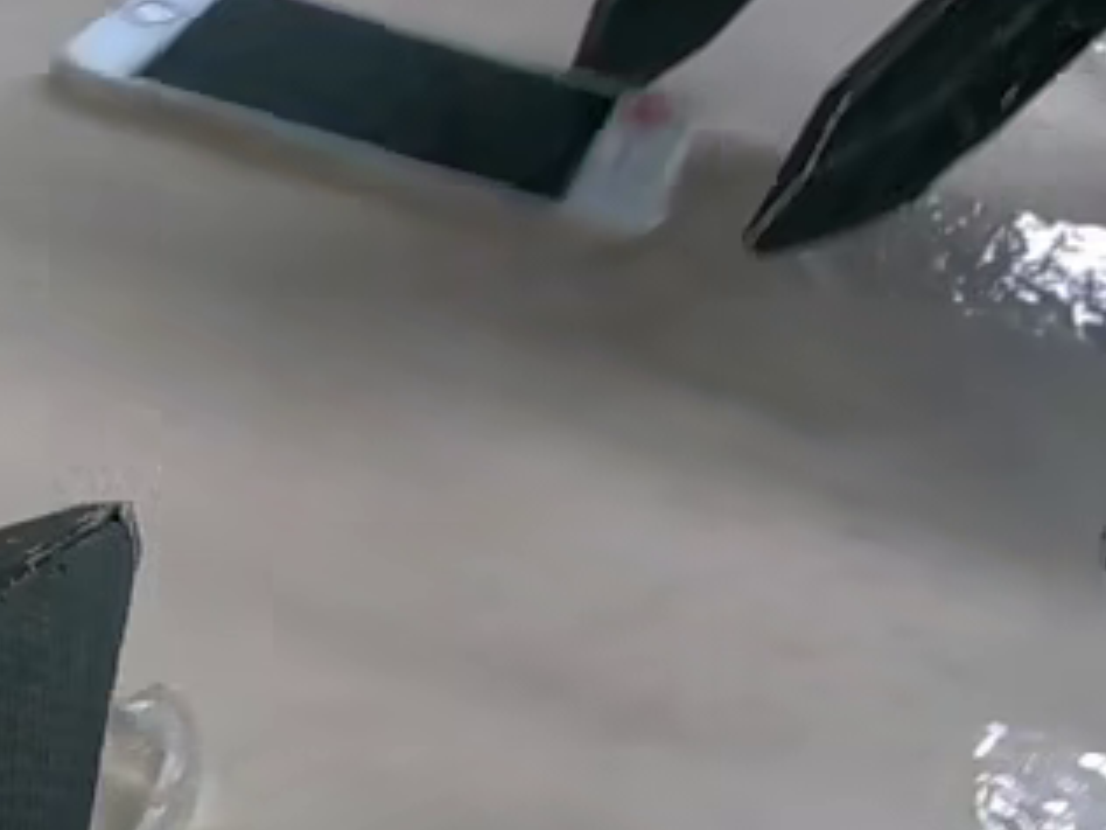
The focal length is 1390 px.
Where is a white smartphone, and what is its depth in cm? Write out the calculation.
Pixel: (274, 61)
Edge pixels: (106, 14), (677, 170)
Span in the image = sqrt((677 - 106)**2 + (170 - 14)**2) = 592 px
True span ~ 12.1 cm
Depth = focal length * true span / span in the image = 1390 * 12.1 / 592 = 28.4 cm
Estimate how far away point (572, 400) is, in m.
0.22
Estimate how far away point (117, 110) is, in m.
0.26
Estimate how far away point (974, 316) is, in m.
0.26
